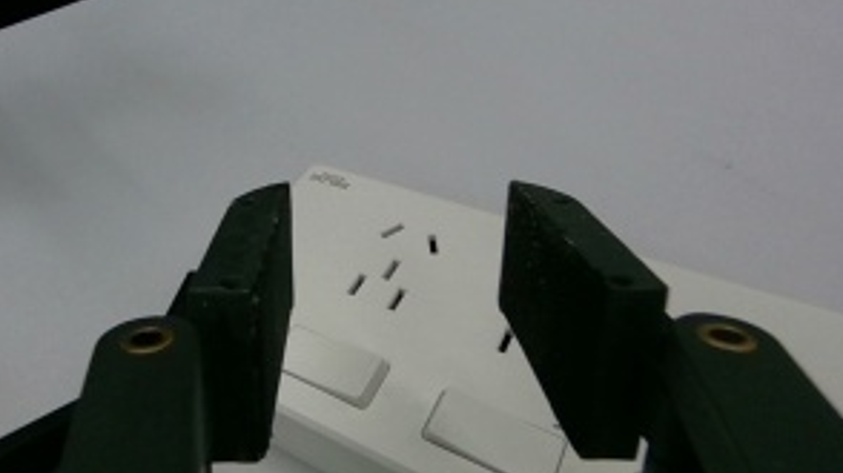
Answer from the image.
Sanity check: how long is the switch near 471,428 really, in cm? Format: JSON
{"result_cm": 2.8}
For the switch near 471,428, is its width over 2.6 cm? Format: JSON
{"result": false}
